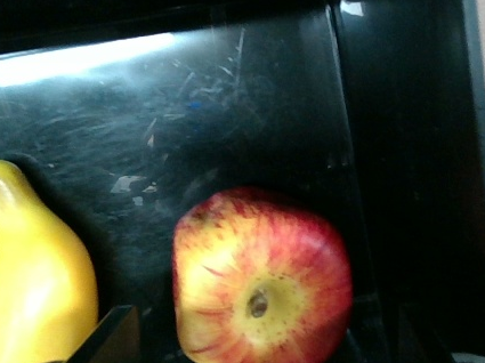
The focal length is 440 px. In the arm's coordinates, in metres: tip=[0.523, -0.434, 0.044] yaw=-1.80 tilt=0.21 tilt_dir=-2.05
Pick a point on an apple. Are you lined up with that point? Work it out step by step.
Apple: pixel (261, 264)
Going straight down, the gripper lands at: (271, 313)
Error right in the image ≈ -0.003 m
Error up in the image ≈ 0.023 m
Image right, in the arm's axes = (cos(yaw), sin(yaw)) = (cos(-1.80), sin(-1.80)) = (-0.227, -0.974)
Image up, in the arm's axes = (-sin(yaw), cos(yaw)) = (0.974, -0.227)
Move = error right × image right + error up × image up = -0.003 × (-0.227, -0.974) + 0.023 × (0.974, -0.227) = (0.023, -0.002) m
Goal = tip + move = (0.523, -0.434) + (0.023, -0.002) = (0.546, -0.436) m
Length of the move = √(0.023² + (-0.002)²) = 0.023 m
Lined up (within 0.02 m)? 0.023 ≥ 0.02, so no
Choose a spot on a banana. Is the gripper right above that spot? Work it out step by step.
Banana: pixel (40, 289)
Going straight down, the gripper lands at: (271, 313)
Error right in the image ≈ -0.084 m
Error up in the image ≈ 0.010 m
Image right, in the arm's axes = (cos(yaw), sin(yaw)) = (cos(-1.80), sin(-1.80)) = (-0.227, -0.974)
Image up, in the arm's axes = (-sin(yaw), cos(yaw)) = (0.974, -0.227)
Move = error right × image right + error up × image up = -0.084 × (-0.227, -0.974) + 0.010 × (0.974, -0.227) = (0.029, 0.080) m
Goal = tip + move = (0.523, -0.434) + (0.029, 0.080) = (0.552, -0.354) m
Length of the move = √(0.029² + 0.080²) = 0.085 m
Lined up (within 0.02 m)? 0.085 ≥ 0.02, so no
